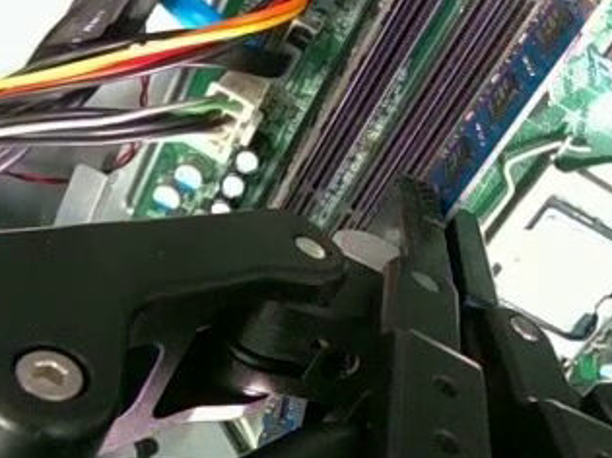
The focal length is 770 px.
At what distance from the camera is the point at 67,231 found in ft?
0.316

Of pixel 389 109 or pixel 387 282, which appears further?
pixel 389 109

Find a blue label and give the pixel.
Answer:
(533,68)

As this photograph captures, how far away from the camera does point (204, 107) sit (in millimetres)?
190

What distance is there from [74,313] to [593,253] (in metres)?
0.172

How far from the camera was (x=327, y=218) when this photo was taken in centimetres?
22.5

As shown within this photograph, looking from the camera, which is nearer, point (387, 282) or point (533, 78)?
point (387, 282)

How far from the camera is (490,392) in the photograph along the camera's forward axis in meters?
0.114

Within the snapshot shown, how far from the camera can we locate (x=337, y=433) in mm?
88

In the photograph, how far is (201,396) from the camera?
0.112 metres

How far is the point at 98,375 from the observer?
3.06 inches

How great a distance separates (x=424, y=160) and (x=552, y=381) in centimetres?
10.5

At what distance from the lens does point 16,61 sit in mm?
242

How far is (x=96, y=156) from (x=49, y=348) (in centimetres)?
17.6

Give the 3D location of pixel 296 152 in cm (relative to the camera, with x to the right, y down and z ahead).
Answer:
(-0.2, -2.1, 21.7)

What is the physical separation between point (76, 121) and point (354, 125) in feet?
0.242

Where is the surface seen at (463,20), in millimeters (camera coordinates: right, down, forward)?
(40, -52, 194)

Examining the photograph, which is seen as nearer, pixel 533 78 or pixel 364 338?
pixel 364 338
